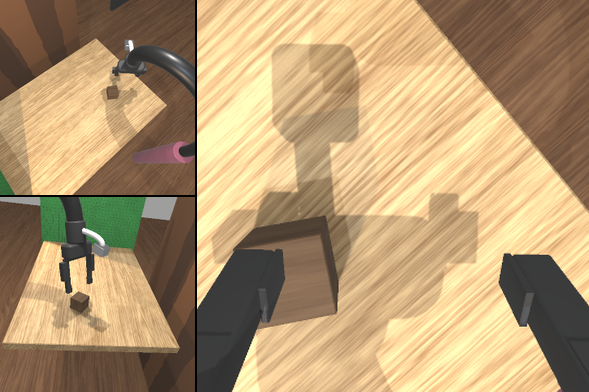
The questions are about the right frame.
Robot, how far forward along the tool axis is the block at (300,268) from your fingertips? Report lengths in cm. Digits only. 7.0
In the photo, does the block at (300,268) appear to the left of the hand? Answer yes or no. Yes.
